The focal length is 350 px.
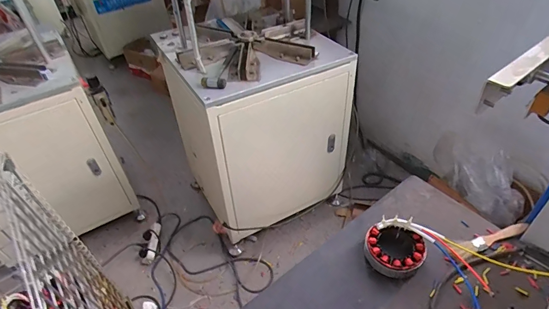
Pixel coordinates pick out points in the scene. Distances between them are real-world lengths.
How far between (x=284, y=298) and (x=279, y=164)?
80.7 cm

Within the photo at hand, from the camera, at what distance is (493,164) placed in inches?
45.87

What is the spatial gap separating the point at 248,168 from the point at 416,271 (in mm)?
765

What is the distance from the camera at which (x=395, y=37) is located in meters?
1.59

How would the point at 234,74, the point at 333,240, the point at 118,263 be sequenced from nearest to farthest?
1. the point at 333,240
2. the point at 234,74
3. the point at 118,263

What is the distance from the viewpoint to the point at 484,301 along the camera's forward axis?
0.51 metres

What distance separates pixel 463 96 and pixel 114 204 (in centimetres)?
156.8

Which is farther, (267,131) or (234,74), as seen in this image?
(267,131)

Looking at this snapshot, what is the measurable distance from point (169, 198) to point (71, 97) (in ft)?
2.32

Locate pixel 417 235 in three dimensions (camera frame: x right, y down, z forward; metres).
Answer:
(0.221, 0.126, 0.546)

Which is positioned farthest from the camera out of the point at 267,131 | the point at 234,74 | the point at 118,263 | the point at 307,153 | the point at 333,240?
the point at 118,263

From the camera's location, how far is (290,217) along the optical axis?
1.48m

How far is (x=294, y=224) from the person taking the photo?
1.51 meters

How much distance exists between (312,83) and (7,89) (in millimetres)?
953

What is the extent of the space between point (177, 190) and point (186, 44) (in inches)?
31.44

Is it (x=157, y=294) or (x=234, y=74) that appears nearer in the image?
(x=234, y=74)

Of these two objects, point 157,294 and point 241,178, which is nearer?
point 241,178

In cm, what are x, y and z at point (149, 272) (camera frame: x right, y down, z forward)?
(-50.9, 48.3, 144.6)

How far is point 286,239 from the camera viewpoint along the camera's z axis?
1.51 metres

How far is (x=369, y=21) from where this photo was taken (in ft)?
5.25

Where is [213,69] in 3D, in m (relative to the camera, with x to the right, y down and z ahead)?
(-0.187, -0.263, 1.093)

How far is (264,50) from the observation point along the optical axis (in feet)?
3.88

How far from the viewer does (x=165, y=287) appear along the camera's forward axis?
1.39 m
